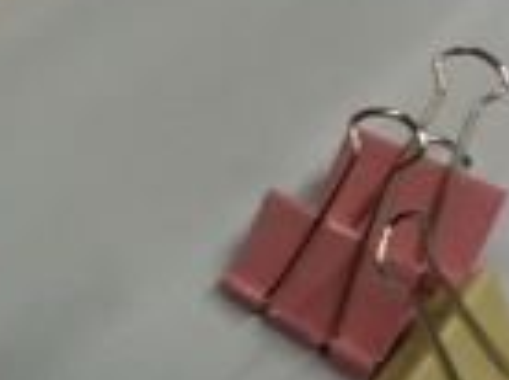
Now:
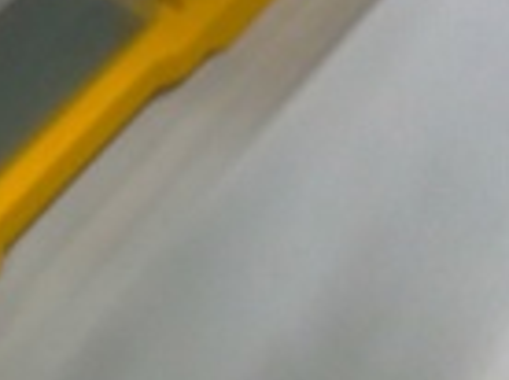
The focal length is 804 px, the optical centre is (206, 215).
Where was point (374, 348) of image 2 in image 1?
[306, 35]
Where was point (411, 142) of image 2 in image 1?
out of view
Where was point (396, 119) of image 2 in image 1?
out of view
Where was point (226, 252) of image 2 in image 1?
out of view
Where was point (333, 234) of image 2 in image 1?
out of view
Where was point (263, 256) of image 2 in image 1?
out of view
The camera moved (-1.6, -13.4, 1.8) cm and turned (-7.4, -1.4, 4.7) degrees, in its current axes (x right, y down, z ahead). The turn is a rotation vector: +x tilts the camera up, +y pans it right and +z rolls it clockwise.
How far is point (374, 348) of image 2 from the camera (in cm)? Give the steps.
In image 1: (306, 35)
Lens distortion: small
With the camera's turn undone = (306, 35) rotated by (7.4, 1.4, -4.7) degrees = (310, -88)
Shift in y = -88 - 348 = -436 px
Pixels from centre = -88 - 215 = -303 px
Depth = (focal length * move down - pixels from centre * move ahead) / shift = (804 * (-13.4) - (-303) * 1.8) / (-436) = (-10773.6 - (-545.4)) / (-436) = -10228.2 / (-436) = 23.5 cm
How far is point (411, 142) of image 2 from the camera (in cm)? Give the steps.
In image 1: out of view, so can't triangulate
Estimated depth ≈ 27.1 cm
